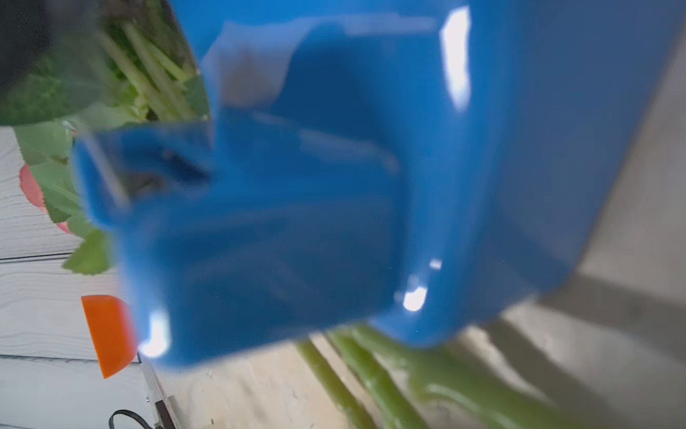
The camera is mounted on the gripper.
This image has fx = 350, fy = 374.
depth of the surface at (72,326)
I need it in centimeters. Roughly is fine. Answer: Estimated at 59cm.
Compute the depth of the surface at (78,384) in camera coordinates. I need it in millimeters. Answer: 611mm or so.
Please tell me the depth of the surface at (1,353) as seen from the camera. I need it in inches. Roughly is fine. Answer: Maybe 21in.
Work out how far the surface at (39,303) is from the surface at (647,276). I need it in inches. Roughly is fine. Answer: Approximately 30in.
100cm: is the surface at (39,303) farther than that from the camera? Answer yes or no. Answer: no
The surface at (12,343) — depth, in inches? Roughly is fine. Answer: Somewhere near 22in.
